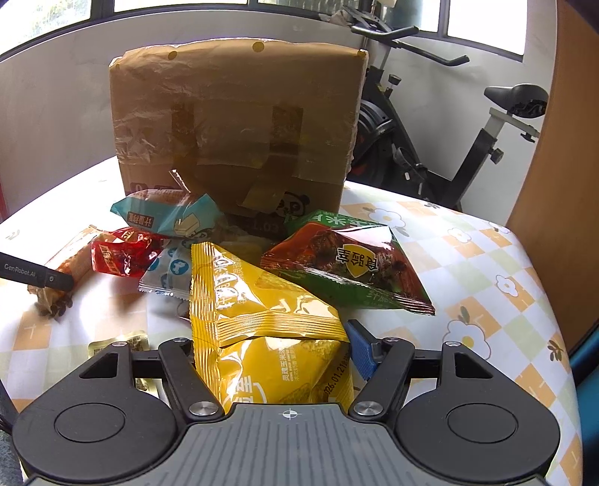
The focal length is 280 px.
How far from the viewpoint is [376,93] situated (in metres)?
1.078

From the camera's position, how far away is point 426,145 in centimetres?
125.8

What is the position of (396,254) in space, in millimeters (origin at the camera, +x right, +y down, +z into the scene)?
(88, -6, 216)

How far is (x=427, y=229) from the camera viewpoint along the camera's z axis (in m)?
0.401

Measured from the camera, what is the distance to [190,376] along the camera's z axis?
0.072 m

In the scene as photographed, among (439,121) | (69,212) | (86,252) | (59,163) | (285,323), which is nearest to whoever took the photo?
(285,323)

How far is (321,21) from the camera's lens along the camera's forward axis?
110.6 centimetres

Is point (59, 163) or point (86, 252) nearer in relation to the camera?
point (86, 252)

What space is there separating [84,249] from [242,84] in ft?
0.812

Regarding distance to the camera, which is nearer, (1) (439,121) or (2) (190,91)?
(2) (190,91)

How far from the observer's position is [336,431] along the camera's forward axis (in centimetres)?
5.0

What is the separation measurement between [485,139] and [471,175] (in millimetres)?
151

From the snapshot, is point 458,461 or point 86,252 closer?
point 458,461

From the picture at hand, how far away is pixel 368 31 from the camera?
28.61 inches

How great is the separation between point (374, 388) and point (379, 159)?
4.317ft

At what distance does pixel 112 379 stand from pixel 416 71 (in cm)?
166.1

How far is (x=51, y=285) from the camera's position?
0.201 meters

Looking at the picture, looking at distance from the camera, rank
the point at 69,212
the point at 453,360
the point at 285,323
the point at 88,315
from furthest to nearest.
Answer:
1. the point at 69,212
2. the point at 88,315
3. the point at 285,323
4. the point at 453,360

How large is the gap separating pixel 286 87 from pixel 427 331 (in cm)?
27.1

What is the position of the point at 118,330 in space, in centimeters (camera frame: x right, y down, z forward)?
(-15.5, 6.3, 22.0)

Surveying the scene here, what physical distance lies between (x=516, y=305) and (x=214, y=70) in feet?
1.482

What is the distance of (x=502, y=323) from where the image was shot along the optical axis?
9.97 inches

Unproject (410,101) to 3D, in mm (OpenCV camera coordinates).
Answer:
(673, -872, 1243)
